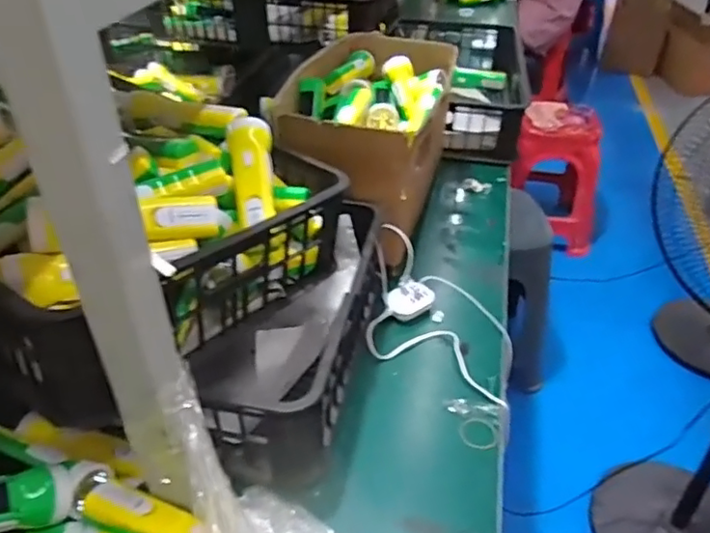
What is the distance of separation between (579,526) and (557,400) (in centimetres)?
56.2

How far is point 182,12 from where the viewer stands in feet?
4.57

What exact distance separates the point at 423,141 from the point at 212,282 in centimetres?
43.7

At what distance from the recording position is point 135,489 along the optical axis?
574 millimetres

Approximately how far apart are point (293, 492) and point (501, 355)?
36.3cm

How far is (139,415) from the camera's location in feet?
1.59

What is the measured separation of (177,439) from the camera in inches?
19.33

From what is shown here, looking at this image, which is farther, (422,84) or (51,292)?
(422,84)

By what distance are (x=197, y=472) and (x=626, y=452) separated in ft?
5.32

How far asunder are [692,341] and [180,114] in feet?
5.08

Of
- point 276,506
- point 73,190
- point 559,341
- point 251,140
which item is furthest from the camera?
point 559,341

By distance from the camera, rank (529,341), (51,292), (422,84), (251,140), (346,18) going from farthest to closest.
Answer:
(529,341) → (346,18) → (422,84) → (251,140) → (51,292)

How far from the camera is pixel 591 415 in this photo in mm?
1832

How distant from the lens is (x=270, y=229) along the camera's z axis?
2.094 feet

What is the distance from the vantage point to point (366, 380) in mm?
788

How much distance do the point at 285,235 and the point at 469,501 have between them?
365 millimetres

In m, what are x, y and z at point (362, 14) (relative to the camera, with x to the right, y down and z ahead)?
(0.016, -0.570, 1.336)

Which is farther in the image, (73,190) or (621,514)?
(621,514)

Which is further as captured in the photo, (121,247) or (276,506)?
(276,506)

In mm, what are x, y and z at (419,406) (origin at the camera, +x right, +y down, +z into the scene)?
(83, 181, 760)

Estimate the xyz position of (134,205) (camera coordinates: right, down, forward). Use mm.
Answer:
(-150, -42, 400)

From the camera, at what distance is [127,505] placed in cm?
54.3

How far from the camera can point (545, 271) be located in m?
1.47
